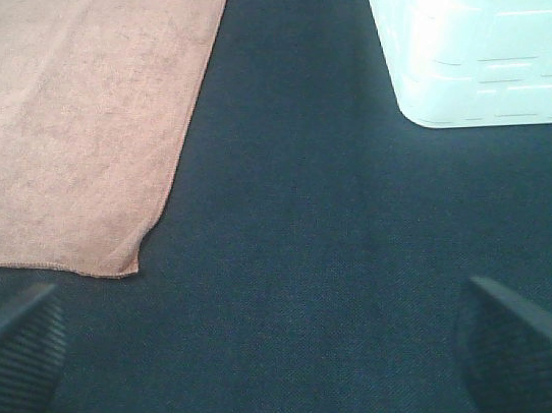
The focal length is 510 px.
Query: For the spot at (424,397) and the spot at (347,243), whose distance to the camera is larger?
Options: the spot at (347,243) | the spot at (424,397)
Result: the spot at (347,243)
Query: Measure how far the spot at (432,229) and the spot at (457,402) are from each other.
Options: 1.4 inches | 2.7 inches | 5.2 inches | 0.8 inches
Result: 5.2 inches
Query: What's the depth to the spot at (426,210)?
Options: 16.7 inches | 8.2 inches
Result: 16.7 inches
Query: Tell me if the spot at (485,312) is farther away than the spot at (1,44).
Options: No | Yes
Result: No
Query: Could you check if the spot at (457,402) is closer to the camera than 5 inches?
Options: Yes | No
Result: No
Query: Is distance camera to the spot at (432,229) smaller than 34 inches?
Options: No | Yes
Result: Yes
